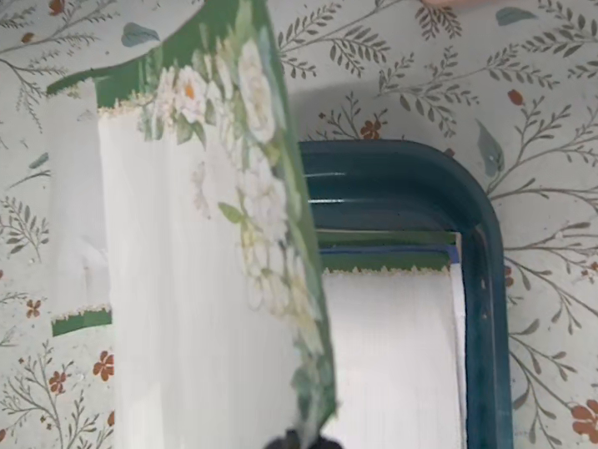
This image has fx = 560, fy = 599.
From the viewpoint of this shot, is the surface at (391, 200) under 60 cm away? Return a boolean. true
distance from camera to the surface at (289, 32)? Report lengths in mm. From where the picture was taken, the surface at (289, 32) is about 366 mm away.
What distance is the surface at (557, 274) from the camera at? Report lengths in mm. From where the picture was taken, the surface at (557, 274) is about 301 mm away.
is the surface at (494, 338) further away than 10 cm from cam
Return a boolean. true
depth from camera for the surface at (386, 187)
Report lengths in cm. The distance between the lens and the surface at (386, 187) is 31.2 cm.
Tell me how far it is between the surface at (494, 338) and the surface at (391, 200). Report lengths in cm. The real-world distance between the surface at (494, 338) and the surface at (391, 200) is approximately 9.8 cm.
